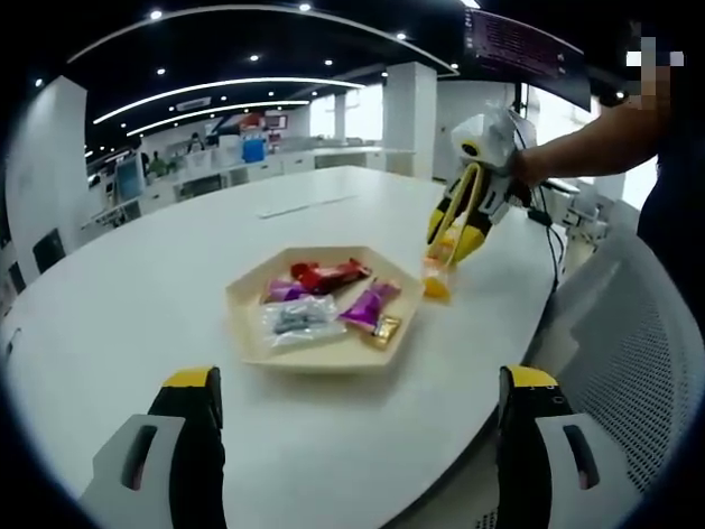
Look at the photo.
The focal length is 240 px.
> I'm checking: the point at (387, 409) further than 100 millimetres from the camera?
Yes
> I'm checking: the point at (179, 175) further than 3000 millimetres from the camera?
No
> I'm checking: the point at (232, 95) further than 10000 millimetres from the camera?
No
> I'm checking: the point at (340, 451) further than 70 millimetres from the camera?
Yes
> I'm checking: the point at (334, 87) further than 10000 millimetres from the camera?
No
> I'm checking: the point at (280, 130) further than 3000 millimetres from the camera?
Yes
